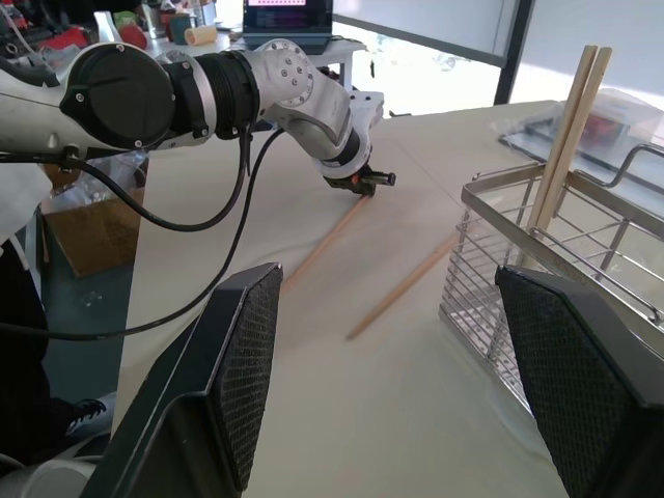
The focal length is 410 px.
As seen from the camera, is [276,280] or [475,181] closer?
[276,280]

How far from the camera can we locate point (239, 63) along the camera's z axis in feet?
1.053

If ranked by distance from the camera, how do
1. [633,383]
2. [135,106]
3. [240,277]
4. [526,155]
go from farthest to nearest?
1. [526,155]
2. [135,106]
3. [240,277]
4. [633,383]

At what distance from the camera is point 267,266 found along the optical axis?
0.319 ft

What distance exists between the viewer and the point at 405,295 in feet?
1.314

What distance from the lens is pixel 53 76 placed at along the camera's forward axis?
0.255 metres

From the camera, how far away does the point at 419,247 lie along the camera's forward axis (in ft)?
1.508

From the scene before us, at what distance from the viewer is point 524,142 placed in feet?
2.199

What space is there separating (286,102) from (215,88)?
0.228ft

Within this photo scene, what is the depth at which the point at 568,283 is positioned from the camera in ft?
0.263

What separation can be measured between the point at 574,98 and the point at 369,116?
235 millimetres

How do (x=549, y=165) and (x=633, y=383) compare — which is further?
(x=549, y=165)

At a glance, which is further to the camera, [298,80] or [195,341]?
[298,80]

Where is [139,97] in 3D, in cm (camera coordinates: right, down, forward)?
(-12.2, -9.9, 26.3)

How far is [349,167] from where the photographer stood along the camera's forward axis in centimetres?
44.9

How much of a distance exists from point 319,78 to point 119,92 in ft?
0.600

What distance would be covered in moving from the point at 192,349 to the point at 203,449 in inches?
0.60

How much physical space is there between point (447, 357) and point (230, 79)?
0.285m

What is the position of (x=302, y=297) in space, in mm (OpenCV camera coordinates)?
(-24, 47, 398)

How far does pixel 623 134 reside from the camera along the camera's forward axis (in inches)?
25.79

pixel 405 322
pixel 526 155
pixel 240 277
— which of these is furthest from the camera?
pixel 526 155

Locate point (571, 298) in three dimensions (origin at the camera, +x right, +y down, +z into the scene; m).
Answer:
(0.045, 0.009, 0.074)

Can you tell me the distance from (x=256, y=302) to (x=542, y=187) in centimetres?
27.1
